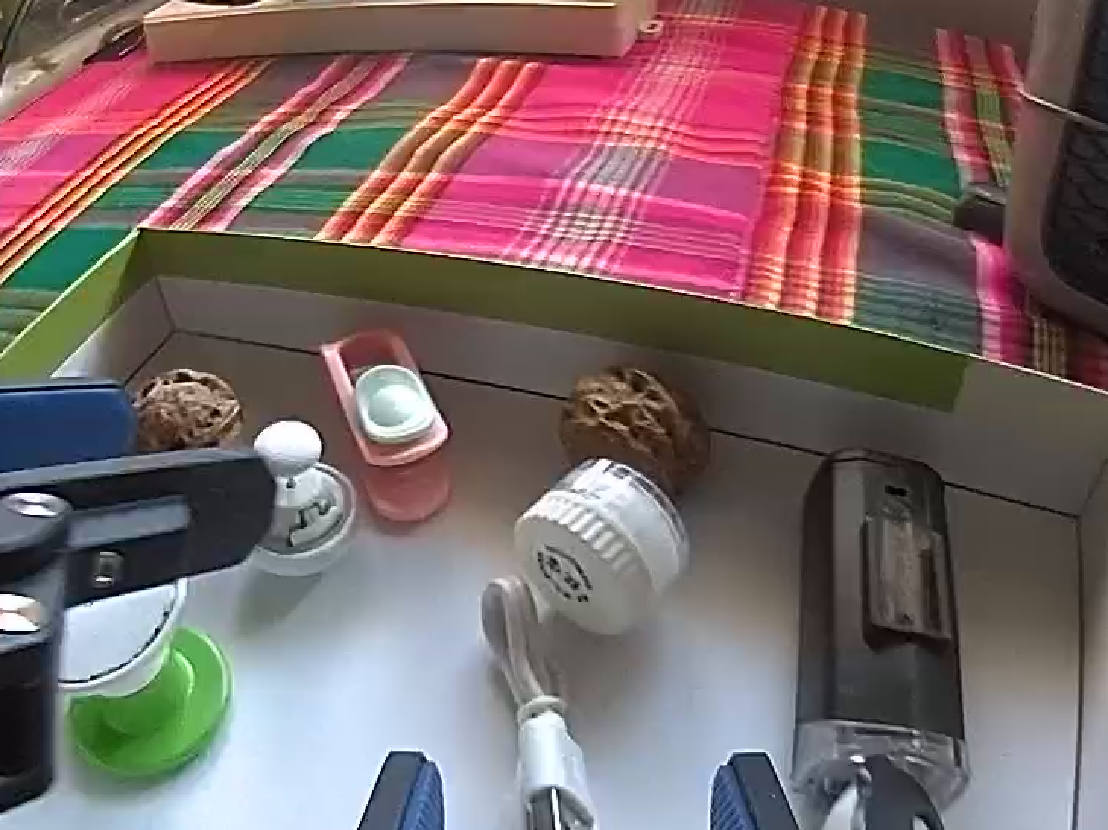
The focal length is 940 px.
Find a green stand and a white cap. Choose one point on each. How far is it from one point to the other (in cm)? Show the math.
Green stand: at (157, 730), depth ≈ 15.4 cm
White cap: at (604, 544), depth ≈ 15.3 cm
Difference across the image ≈ 8.6 cm
Depth difference = 15.4 − 15.3 = 0.1 cm
Total distance = √(difference across the image² + depth difference²) = √(8.6² + 0.1²) = 8.6 cm
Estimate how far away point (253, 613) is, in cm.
17.7
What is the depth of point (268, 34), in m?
0.383
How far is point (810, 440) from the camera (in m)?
0.194
